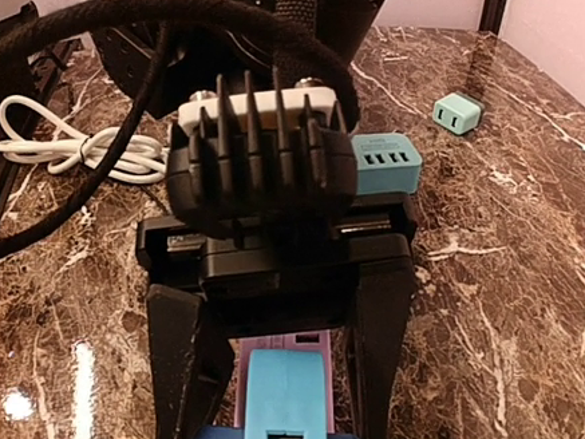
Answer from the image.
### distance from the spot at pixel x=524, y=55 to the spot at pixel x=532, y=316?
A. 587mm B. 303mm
A

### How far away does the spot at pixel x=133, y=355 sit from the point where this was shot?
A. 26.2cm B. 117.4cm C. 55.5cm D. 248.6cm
A

